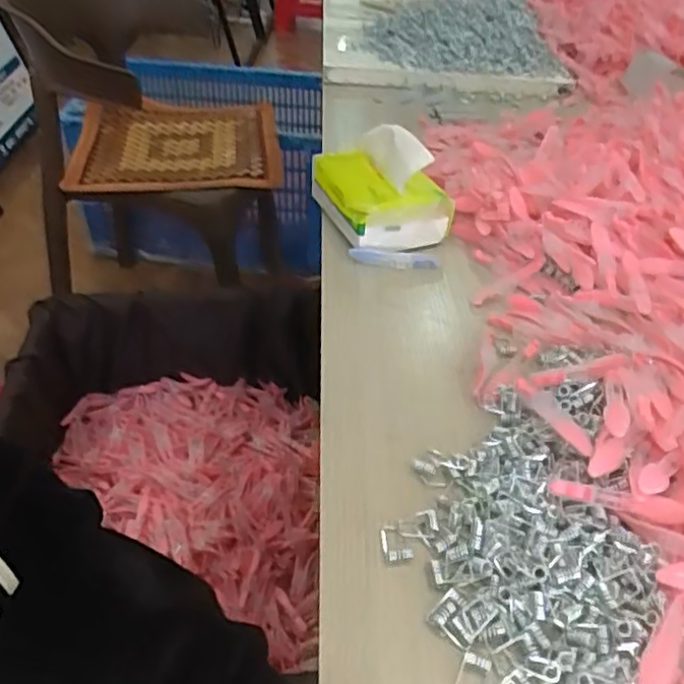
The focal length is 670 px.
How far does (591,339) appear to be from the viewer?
481 millimetres

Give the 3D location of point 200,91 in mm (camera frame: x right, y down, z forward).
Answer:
(-407, -727, 1988)

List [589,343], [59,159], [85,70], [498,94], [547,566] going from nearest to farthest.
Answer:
[547,566], [589,343], [498,94], [85,70], [59,159]

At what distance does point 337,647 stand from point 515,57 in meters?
0.827

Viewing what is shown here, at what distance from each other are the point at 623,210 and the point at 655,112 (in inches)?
4.71

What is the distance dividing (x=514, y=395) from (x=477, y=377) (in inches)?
1.48

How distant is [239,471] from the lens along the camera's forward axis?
1087 mm

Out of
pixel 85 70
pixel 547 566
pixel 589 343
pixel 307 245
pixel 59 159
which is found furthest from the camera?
pixel 307 245

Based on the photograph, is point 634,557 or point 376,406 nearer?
point 634,557

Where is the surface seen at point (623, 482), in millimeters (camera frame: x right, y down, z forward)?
(166, 83, 380)

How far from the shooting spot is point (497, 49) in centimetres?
91.4

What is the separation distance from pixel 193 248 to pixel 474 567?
1494 mm

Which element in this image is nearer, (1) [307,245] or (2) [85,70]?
(2) [85,70]

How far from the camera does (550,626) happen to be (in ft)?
1.066

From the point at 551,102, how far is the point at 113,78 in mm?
737

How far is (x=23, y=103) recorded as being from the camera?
226.2cm

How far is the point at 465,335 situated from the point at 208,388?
773mm

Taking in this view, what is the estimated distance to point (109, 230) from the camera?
179.4 centimetres

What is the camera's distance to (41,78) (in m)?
1.309

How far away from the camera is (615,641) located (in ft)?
1.045

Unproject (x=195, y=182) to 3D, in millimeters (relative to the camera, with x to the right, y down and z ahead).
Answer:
(-280, -308, 1321)

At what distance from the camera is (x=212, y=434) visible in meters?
1.131

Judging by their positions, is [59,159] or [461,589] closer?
[461,589]
